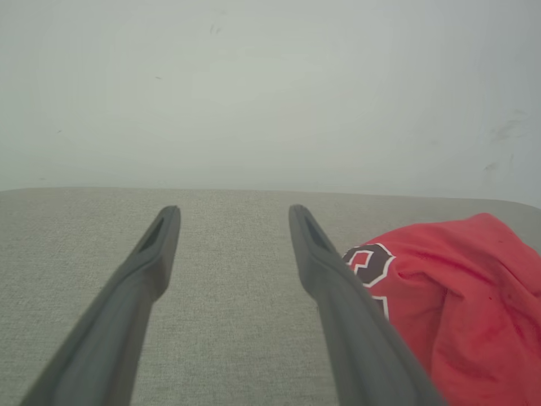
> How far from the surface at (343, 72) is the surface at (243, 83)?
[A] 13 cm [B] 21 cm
[B]
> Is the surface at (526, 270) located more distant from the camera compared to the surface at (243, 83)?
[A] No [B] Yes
[A]
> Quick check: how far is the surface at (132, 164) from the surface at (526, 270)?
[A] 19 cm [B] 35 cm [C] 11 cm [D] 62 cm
[D]
